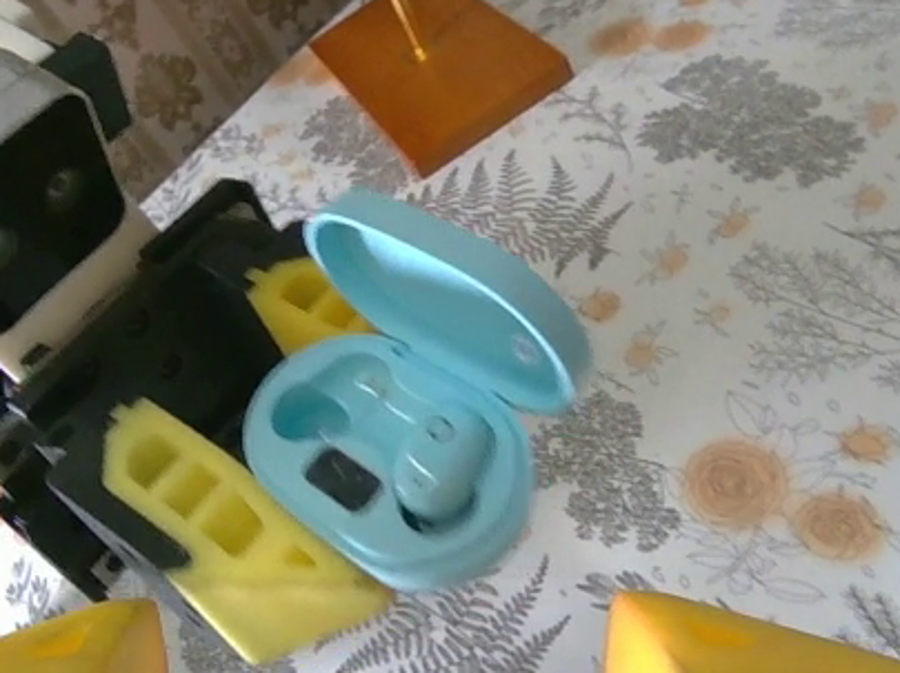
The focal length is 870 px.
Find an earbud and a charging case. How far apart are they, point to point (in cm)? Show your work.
Earbud: at (441, 463), depth ≈ 15.1 cm
Charging case: at (481, 340), depth ≈ 16.7 cm
Offset across the image ≈ 2.2 cm
Depth offset = 16.7 − 15.1 = 1.6 cm
Straight-line distance = √(offset across the image² + depth offset²) = √(2.2² + 1.6²) = 2.7 cm
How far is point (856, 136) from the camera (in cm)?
44.1
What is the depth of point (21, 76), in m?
0.159
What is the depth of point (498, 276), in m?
0.136
